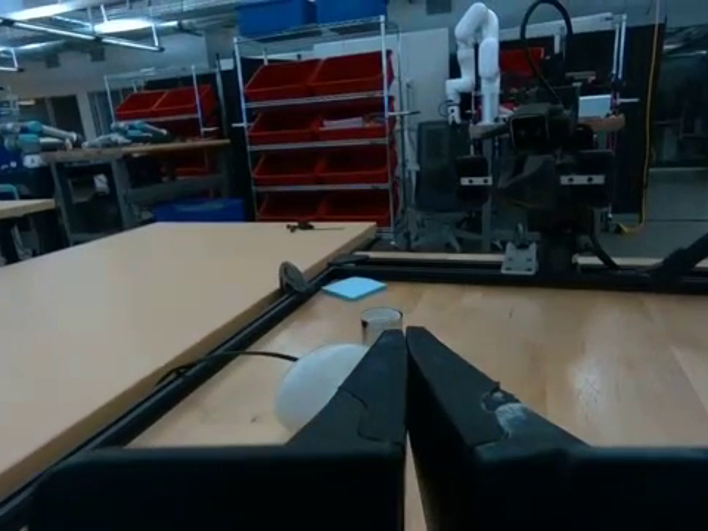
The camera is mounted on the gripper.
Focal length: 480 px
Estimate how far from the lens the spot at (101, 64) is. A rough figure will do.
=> 18 ft
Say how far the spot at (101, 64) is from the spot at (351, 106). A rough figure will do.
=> 12 ft
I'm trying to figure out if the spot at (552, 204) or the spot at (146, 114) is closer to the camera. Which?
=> the spot at (552, 204)
